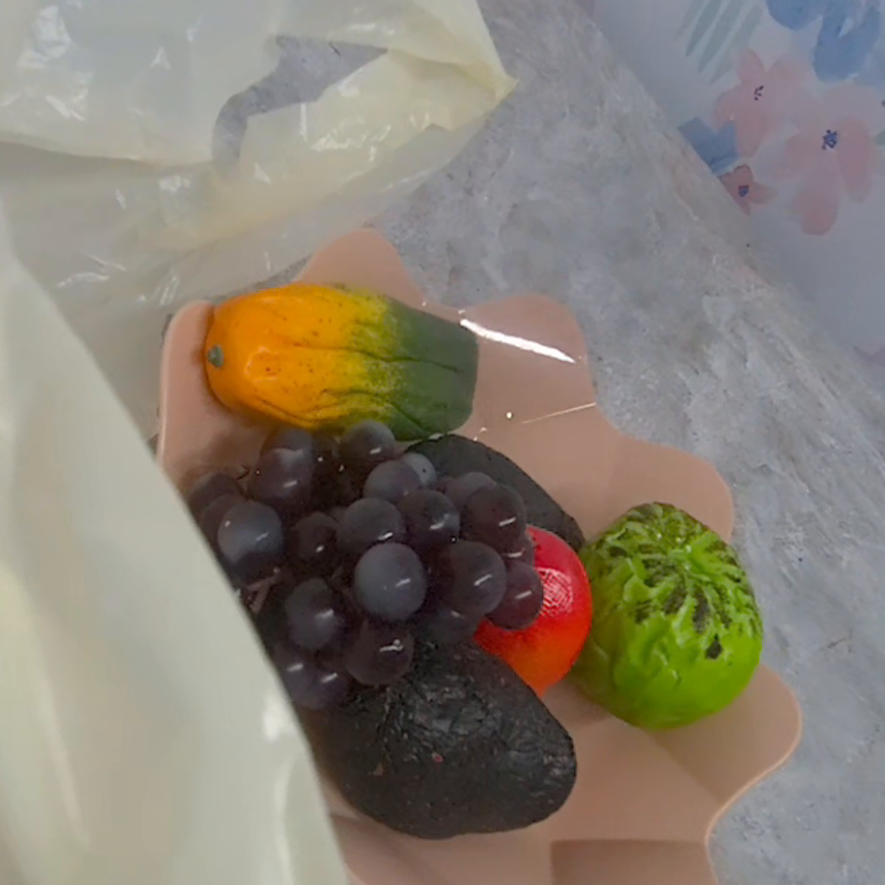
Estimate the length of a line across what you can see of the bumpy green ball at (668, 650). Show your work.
True size ≈ 7.3 cm
Edge pixels: (661, 728), (681, 510)
Size in pixels = √((681 − 661)² + (728 − 510)²) = 219 px
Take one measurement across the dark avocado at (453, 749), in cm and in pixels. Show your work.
True size ≈ 6.3 cm
Edge pixels: (353, 806), (539, 701)
Size in pixels = √((539 − 353)² + (806 − 701)²) = 214 px
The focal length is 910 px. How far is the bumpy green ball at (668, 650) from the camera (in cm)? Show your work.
Depth = focal length × true size ÷ size in pixels = 910 × 7.3 ÷ 219 = 30.3 cm
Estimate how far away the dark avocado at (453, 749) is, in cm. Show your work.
Depth = focal length × true size ÷ size in pixels = 910 × 6.3 ÷ 214 = 26.8 cm
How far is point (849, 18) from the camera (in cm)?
66.6
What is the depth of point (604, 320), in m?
0.52
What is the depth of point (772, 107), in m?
0.72
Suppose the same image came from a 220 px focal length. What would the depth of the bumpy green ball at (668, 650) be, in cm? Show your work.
Depth = focal length × true size ÷ size in pixels = 220 × 7.3 ÷ 219 = 7.3 cm
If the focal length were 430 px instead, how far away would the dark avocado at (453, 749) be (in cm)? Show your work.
Depth = focal length × true size ÷ size in pixels = 430 × 6.3 ÷ 214 = 12.7 cm
